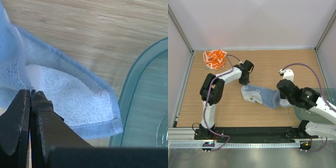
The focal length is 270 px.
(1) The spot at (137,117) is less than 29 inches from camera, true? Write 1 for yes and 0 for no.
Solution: 1
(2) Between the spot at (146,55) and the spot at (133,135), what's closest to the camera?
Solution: Looks like the spot at (146,55).
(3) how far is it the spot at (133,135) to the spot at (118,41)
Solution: My estimate is 5.1 inches.
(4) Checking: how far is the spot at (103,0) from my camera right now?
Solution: About 14.7 inches.
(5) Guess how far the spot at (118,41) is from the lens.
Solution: Close to 15.0 inches.
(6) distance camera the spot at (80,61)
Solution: Approximately 14.6 inches.
